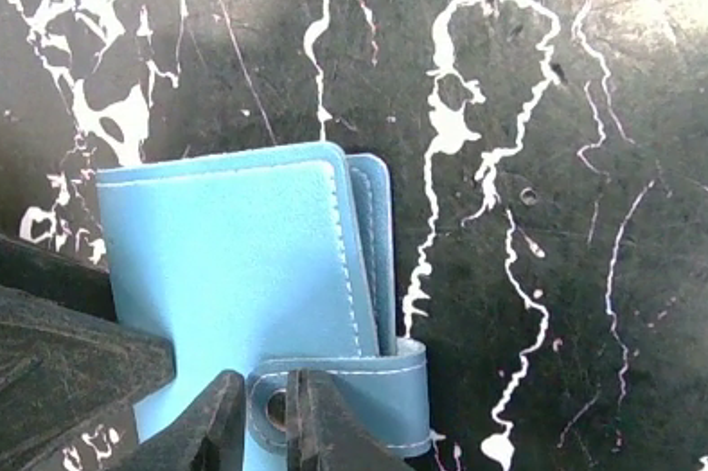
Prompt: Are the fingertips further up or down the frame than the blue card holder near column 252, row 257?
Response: Down.

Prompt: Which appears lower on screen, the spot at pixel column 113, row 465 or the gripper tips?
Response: The spot at pixel column 113, row 465.

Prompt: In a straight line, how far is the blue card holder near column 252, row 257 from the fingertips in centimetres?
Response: 2.6 centimeters.

